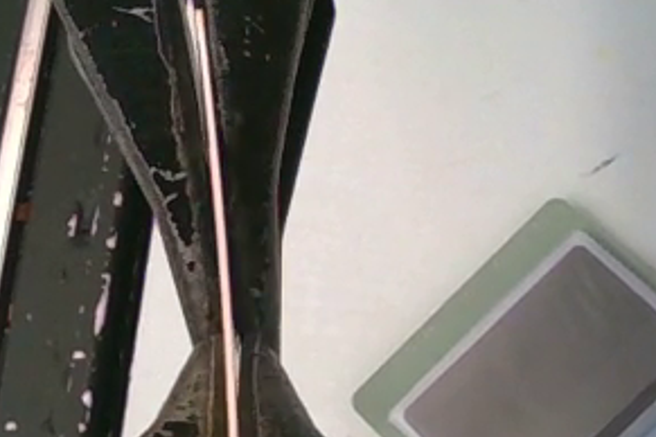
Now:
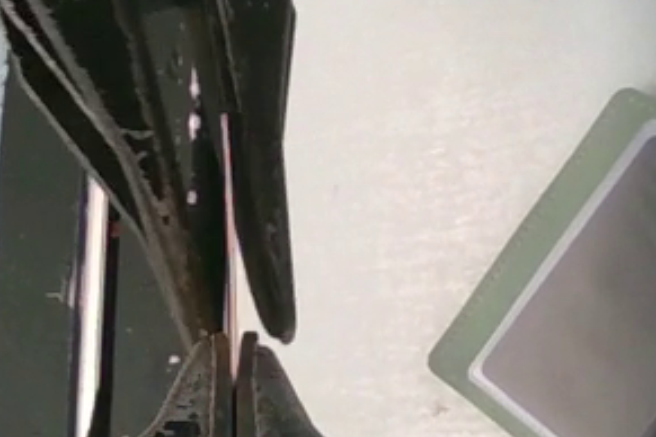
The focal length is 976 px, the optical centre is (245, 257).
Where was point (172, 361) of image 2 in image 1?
[77, 356]
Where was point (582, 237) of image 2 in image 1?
[507, 316]
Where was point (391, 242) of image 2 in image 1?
[322, 284]
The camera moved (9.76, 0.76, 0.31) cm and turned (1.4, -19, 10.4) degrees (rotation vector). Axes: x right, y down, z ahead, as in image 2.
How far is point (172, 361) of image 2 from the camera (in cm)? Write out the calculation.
Same point in image 1: (77, 356)
Lens distortion: small
Without the rotation = (77, 356) rotated by (-1.4, 19, -10.4) degrees = (425, 380)
Shift in x = 425 - 172 = 253 px
Pixels from centre = 425 - 245 = 180 px
Depth = (focal length × move right - pixels from centre × move ahead) / shift = (976 × 9.76 - 180 × 0.31) / 253 = (9525.76 - 55.8) / 253 = 9469.96 / 253 = 37.4 cm
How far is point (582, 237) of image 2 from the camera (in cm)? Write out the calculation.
Same point in image 1: (507, 316)
Lens distortion: small
Without the rotation = (507, 316) rotated by (-1.4, 19, -10.4) degrees = (913, 263)
Shift in x = 913 - 582 = 331 px
Pixels from centre = 913 - 245 = 668 px
Depth = (focal length × move right - pixels from centre × move ahead) / shift = (976 × 9.76 - 668 × 0.31) / 331 = (9525.76 - 207.08) / 331 = 9318.68 / 331 = 28.2 cm
